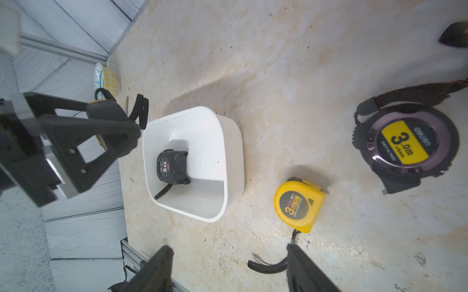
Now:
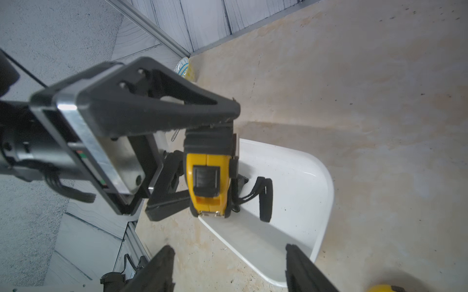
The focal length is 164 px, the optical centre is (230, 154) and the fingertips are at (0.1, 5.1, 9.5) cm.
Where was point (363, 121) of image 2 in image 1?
[243, 58]
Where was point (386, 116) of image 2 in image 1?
[255, 46]
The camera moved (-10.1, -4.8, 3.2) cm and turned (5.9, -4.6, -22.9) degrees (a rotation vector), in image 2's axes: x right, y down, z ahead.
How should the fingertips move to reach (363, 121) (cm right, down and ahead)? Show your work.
Same point in image 1: (243, 58)
Lens distortion: small
Corrected for the turn = (243, 58) rotated by (-5.9, 4.6, 22.9) degrees = (287, 92)
Shift in x = 287 - 363 = -76 px
Pixels from centre = 287 - 230 = 57 px
Depth = (focal length · move right - pixels from centre · move ahead) / shift = (164 · (-10.1) - 57 · 3.2) / (-76) = (-1656.4 - 182.4) / (-76) = -1838.8 / (-76) = 24.2 cm
Right of the camera ≈ 19.6 cm
Down from the camera ≈ -4.6 cm
From the fingertips = (right, down, depth) - fingertips = (19.6, -4.6, 24.2) - (0.1, 5.1, 9.5) = (19.5, -9.7, 14.7) cm
Between the fingers? no
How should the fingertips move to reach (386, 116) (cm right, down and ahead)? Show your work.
Same point in image 1: (255, 46)
Lens distortion: small
Corrected for the turn = (255, 46) rotated by (-5.9, 4.6, 22.9) degrees = (302, 86)
Shift in x = 302 - 386 = -84 px
Pixels from centre = 302 - 230 = 72 px
Depth = (focal length · move right - pixels from centre · move ahead) / shift = (164 · (-10.1) - 72 · 3.2) / (-84) = (-1656.4 - 230.4) / (-84) = -1886.8 / (-84) = 22.5 cm
Right of the camera ≈ 21.3 cm
Down from the camera ≈ -5.0 cm
From the fingertips = (right, down, depth) - fingertips = (21.3, -5.0, 22.5) - (0.1, 5.1, 9.5) = (21.2, -10.1, 13.0) cm
Between the fingers? no
